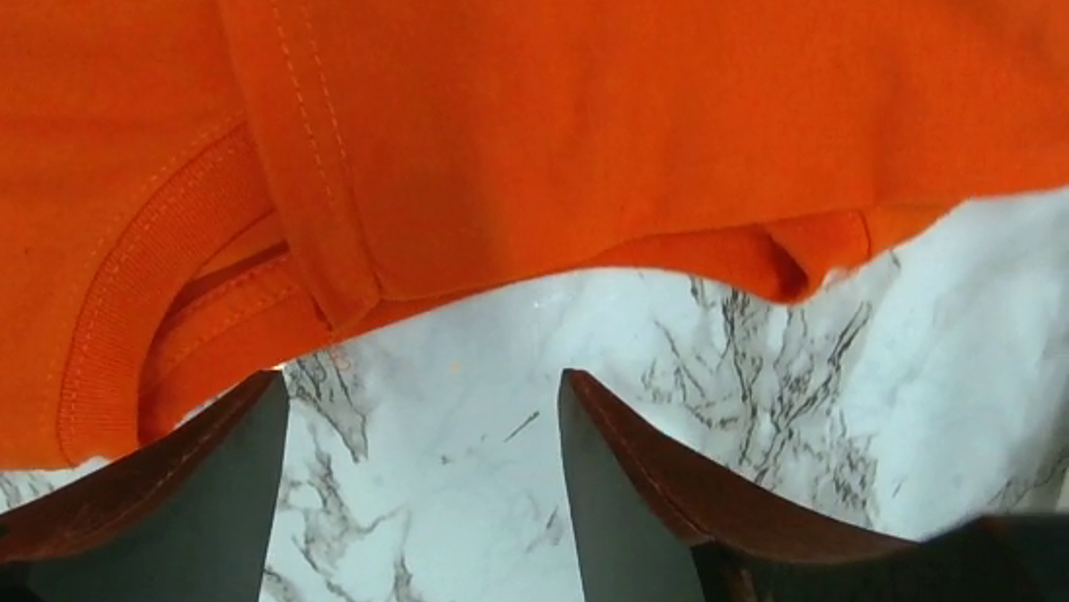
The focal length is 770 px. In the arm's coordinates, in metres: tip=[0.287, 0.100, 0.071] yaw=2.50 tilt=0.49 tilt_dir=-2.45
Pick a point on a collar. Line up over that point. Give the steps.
Collar: pixel (117, 328)
Spot straight below the gripper: (404, 298)
Gap right in the image ≈ -0.070 m
Gap up in the image ≈ -0.005 m
Image right, in the arm's axes = (cos(yaw), sin(yaw)) = (cos(2.50), sin(2.50)) = (-0.801, 0.598)
Image up, in the arm's axes = (-sin(yaw), cos(yaw)) = (-0.598, -0.801)
Move = gap right × image right + gap up × image up = -0.070 × (-0.801, 0.598) + (-0.005) × (-0.598, -0.801) = (0.059, -0.038) m
New position = tip + move = (0.287, 0.100) + (0.059, -0.038) = (0.346, 0.062) m
Length of the move = √(0.059² + (-0.038)²) = 0.070 m
Lined up before moving (within 0.02 m)? 0.070 ≥ 0.02, so no
